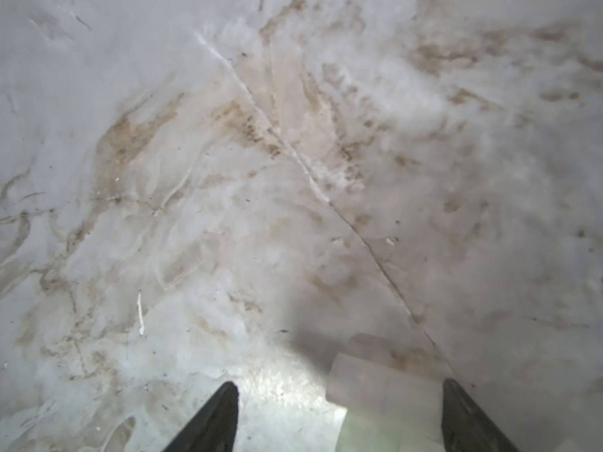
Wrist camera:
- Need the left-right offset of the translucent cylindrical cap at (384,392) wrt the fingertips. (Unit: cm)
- right by 1.5 centimetres
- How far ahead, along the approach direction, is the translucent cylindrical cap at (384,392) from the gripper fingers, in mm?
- 6 millimetres
